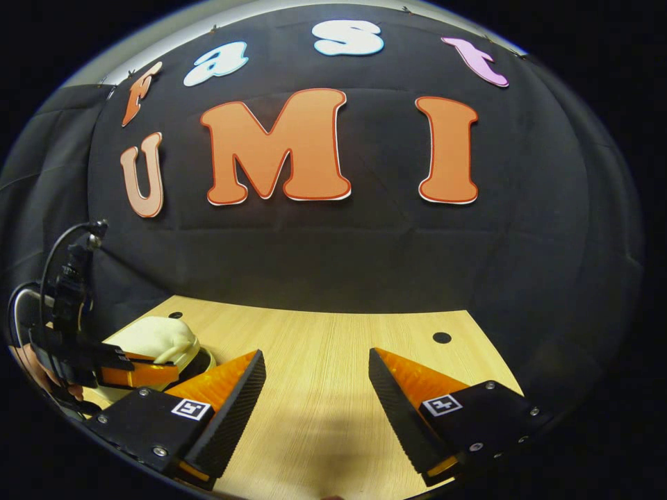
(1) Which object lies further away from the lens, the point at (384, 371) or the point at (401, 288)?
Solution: the point at (401, 288)
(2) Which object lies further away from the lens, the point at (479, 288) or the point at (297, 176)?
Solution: the point at (479, 288)
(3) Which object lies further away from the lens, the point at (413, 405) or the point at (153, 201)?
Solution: the point at (153, 201)
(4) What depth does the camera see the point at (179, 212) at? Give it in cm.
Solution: 55.3 centimeters
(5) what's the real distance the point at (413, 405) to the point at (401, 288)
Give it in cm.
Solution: 55.3 centimeters
